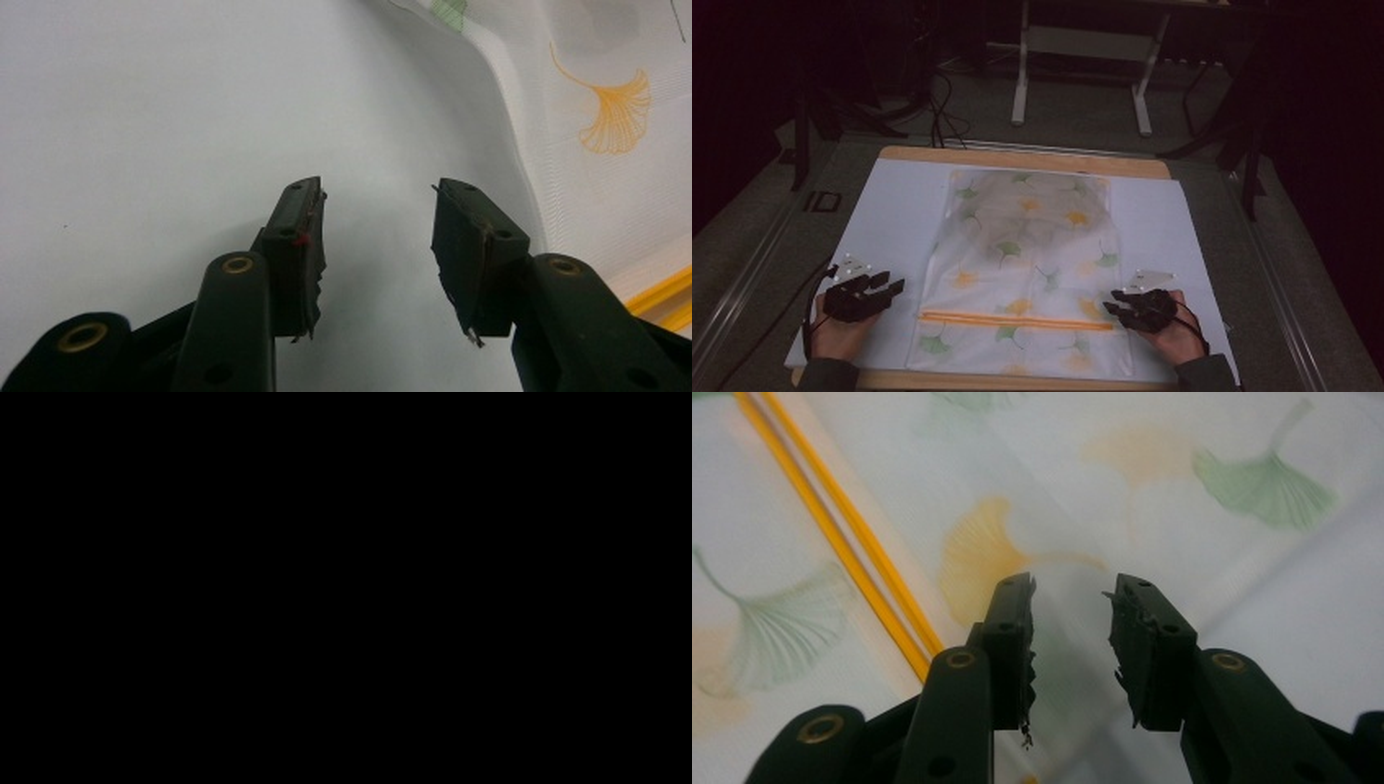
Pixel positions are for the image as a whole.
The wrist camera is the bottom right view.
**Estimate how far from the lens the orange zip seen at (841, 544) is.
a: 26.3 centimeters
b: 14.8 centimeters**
b

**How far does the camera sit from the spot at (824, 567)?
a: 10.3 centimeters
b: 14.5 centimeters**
b

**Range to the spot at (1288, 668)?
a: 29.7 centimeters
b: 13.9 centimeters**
b

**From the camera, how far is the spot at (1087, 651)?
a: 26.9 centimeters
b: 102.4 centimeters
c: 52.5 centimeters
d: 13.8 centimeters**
d

